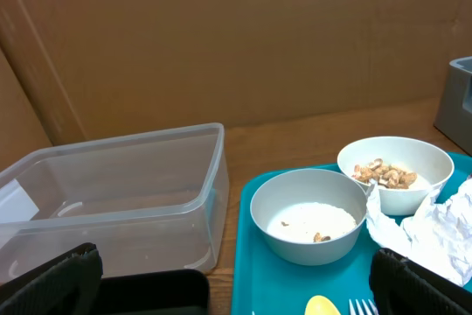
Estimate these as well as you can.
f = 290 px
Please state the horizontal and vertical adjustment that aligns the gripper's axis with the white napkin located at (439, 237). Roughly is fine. right 175mm, down 96mm
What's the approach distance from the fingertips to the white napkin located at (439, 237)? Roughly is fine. approx. 118mm
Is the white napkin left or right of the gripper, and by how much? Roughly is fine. right 175mm
